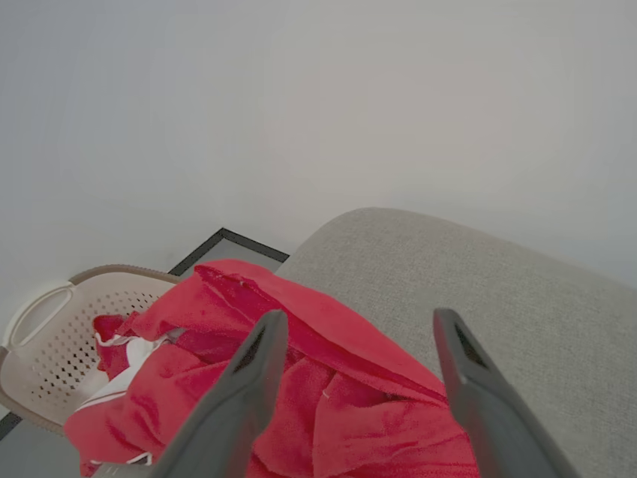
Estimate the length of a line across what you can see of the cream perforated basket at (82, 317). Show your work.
Physical size: about 24.3 cm
Edge pixels: (14, 413), (121, 265)
Size in the image = sqrt((121 - 14)^2 + (413 - 265)^2) = 183 px
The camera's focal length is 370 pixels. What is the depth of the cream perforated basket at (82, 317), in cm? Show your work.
Distance = focal length * physical size / size in the image = 370 * 24.3 / 183 = 49.1 cm
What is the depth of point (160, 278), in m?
0.592
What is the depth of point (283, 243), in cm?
77.1
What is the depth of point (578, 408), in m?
0.252
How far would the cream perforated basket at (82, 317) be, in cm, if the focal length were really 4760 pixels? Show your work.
Distance = focal length * physical size / size in the image = 4760 * 24.3 / 183 = 632.1 cm
